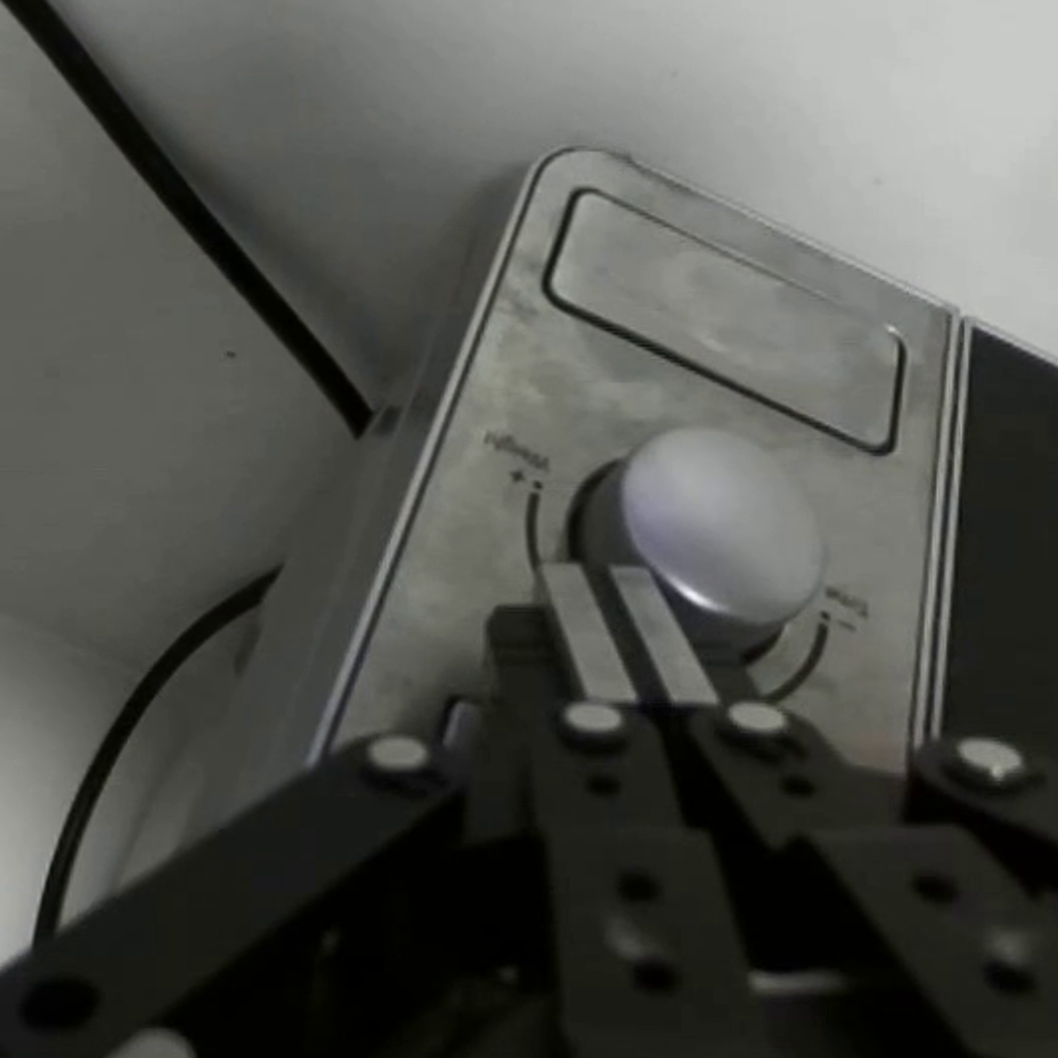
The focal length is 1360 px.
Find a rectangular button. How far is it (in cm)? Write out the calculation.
Location: (724, 315)
Edge pixels: (558, 240), (896, 397)
Apparent size = √((896 - 558)² + (397 - 240)²) = 373 px
Actual size ≈ 6.0 cm
Distance from the camera = focal length × actual size / apparent size = 1360 × 6.0 / 373 = 21.9 cm
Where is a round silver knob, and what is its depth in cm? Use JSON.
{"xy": [716, 525], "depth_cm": 18.0}
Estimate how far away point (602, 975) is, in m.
0.083
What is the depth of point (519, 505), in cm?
18.7
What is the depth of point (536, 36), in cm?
23.5
